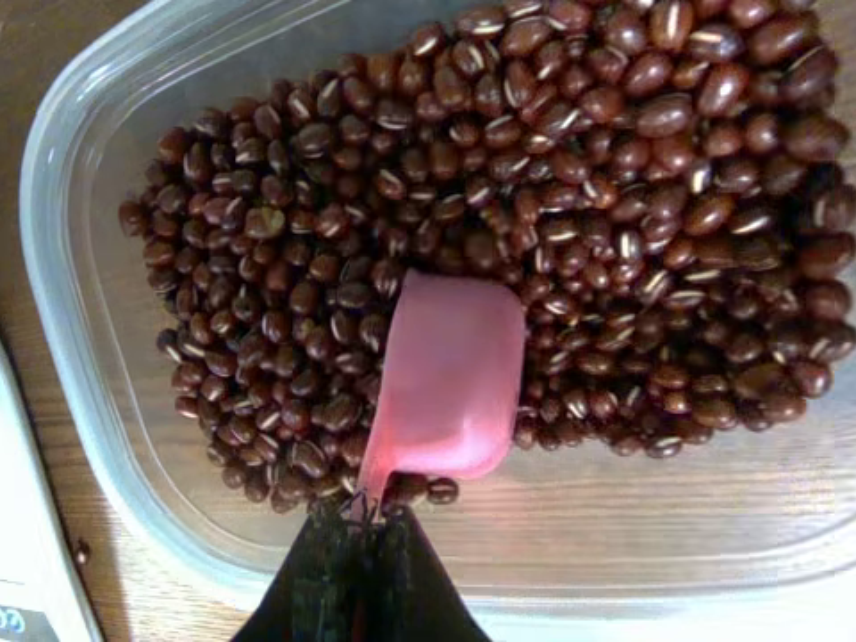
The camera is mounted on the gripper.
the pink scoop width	2.6 cm
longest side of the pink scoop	3.8 cm
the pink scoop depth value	11.0 cm
